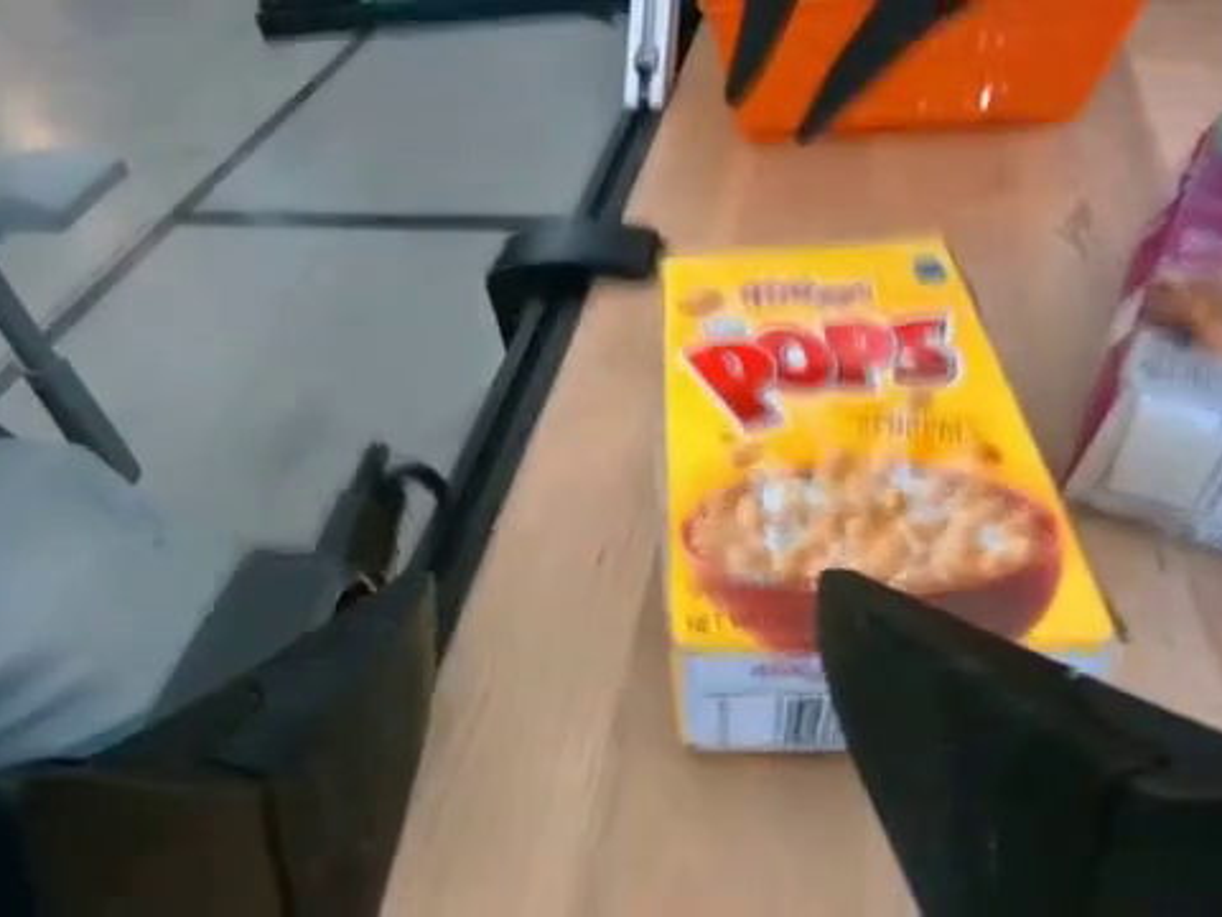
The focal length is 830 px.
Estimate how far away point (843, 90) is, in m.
0.189
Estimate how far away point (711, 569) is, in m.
0.147
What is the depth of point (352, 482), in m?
0.189
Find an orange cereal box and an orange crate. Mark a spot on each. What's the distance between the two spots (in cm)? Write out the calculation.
Orange cereal box: pixel (854, 459), depth: about 16.1 cm
Orange crate: pixel (1006, 64), depth: about 29.4 cm
Difference in the image plane: about 17.8 cm
Depth difference = 29.4 - 16.1 = 13.3 cm
Straight-line distance = sqrt(difference in the image plane^2 + depth difference^2) = sqrt(17.8^2 + 13.3^2) = 22.2 cm
